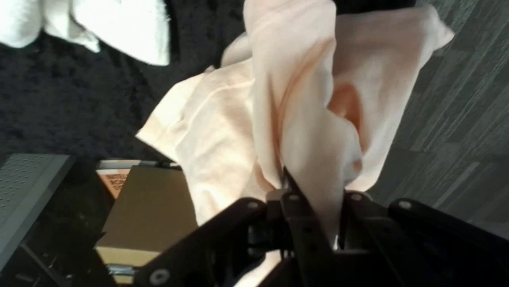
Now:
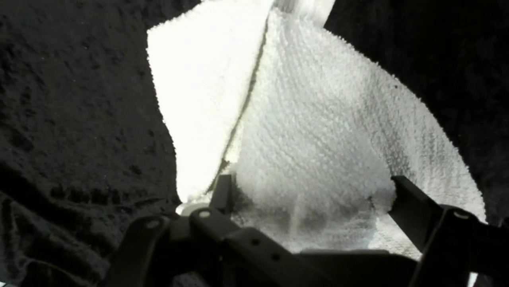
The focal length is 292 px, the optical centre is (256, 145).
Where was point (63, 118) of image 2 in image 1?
out of view
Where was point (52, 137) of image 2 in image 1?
out of view
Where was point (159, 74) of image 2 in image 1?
out of view
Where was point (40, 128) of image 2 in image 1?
out of view
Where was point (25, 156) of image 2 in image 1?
out of view
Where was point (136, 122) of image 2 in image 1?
out of view
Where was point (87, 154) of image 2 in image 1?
out of view
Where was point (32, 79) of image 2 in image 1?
out of view
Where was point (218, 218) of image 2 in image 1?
on the gripper
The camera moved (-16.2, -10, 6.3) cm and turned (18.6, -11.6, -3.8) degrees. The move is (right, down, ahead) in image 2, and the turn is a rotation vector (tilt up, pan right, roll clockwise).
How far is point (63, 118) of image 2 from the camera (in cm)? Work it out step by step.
Match in image 1: out of view, so can't triangulate
Depth by eye ≈ 25.4 cm
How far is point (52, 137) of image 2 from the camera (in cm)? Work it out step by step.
Match in image 1: out of view, so can't triangulate
Depth by eye ≈ 26.7 cm
